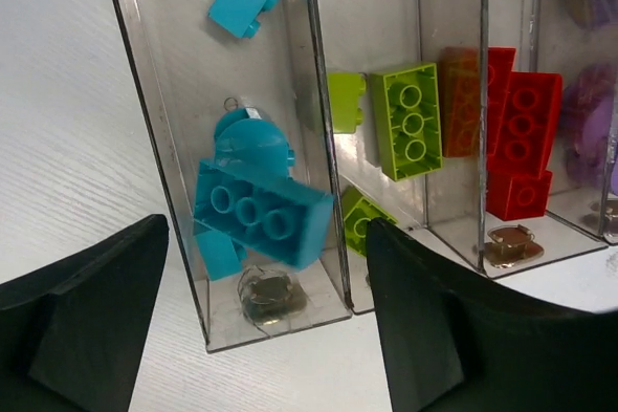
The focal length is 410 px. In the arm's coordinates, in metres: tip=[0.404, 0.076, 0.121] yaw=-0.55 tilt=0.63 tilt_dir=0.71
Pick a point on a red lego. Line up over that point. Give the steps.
Red lego: pixel (514, 197)
Going straight down, the gripper lands at: (249, 195)
Gap right in the image ≈ 0.180 m
Gap up in the image ≈ -0.028 m
Image right, in the arm's axes = (cos(yaw), sin(yaw)) = (cos(-0.55), sin(-0.55)) = (0.853, -0.523)
Image up, in the arm's axes = (-sin(yaw), cos(yaw)) = (0.523, 0.853)
Move = gap right · image right + gap up · image up = 0.180 · (0.853, -0.523) + (-0.028) · (0.523, 0.853) = (0.139, -0.118) m
Target = tip + move = (0.404, 0.076) + (0.139, -0.118) = (0.543, -0.042) m
Distance to move = √(0.139² + (-0.118)²) = 0.182 m
Lined up before the move (within 0.02 m)? 0.182 ≥ 0.02, so no
